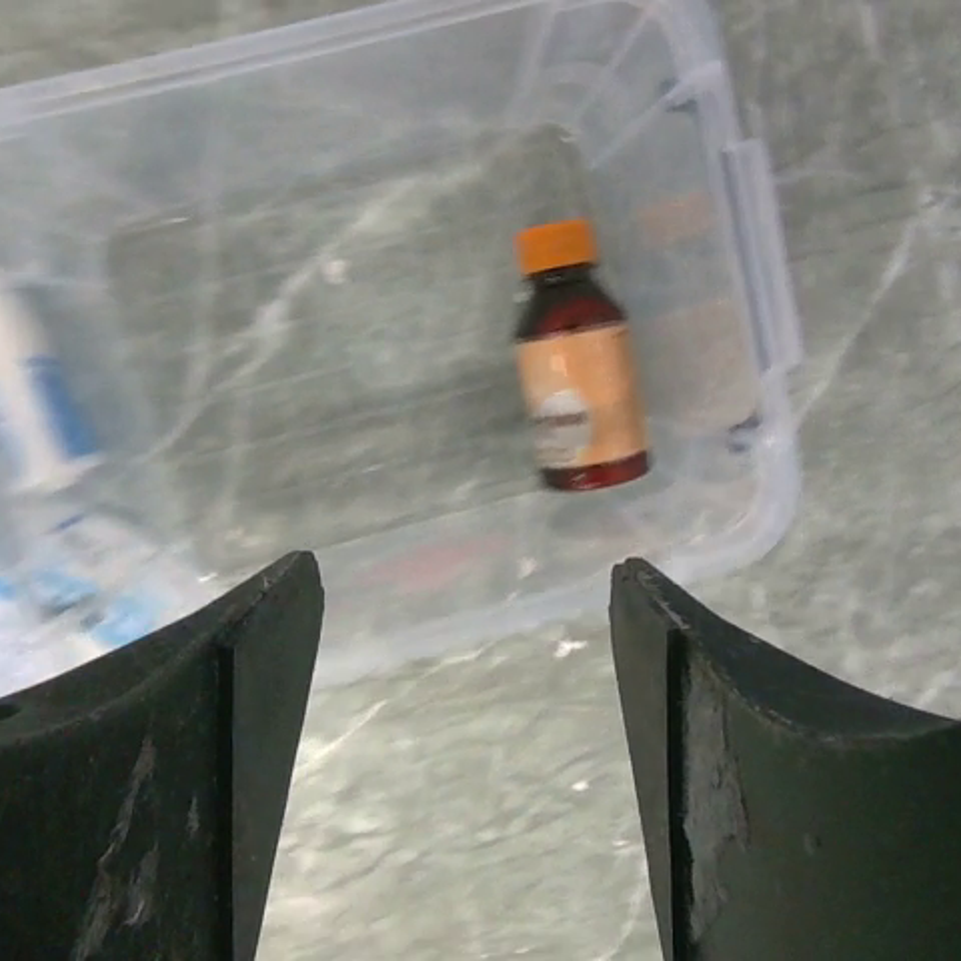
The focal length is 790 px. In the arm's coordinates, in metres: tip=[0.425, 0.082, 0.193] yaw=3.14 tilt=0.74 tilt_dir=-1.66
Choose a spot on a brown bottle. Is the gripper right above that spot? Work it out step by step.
Brown bottle: pixel (571, 331)
Where the gripper would land: (453, 451)
Offset right in the image ≈ 0.042 m
Offset up in the image ≈ 0.049 m
Image right, in the arm's axes = (cos(yaw), sin(yaw)) = (cos(3.14), sin(3.14)) = (-1.000, 0.002)
Image up, in the arm's axes = (-sin(yaw), cos(yaw)) = (-0.002, -1.000)
Move = offset right · image right + offset up · image up = 0.042 · (-1.000, 0.002) + 0.049 · (-0.002, -1.000) = (-0.042, -0.049) m
Target = tip + move = (0.425, 0.082) + (-0.042, -0.049) = (0.383, 0.033) m
Distance to move = √((-0.042)² + (-0.049)²) = 0.065 m
Lined up (within 0.02 m)? 0.065 ≥ 0.02, so no
